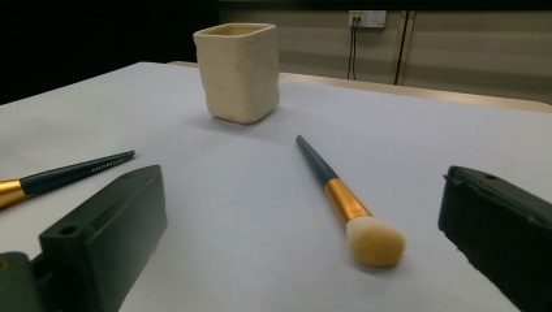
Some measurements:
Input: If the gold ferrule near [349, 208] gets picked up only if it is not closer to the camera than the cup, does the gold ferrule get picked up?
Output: no
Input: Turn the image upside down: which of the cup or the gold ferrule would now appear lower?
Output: the cup
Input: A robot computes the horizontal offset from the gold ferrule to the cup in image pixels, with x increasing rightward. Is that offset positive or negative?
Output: negative
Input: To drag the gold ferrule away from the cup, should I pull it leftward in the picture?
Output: no
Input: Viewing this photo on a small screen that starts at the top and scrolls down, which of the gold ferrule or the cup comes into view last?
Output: the gold ferrule
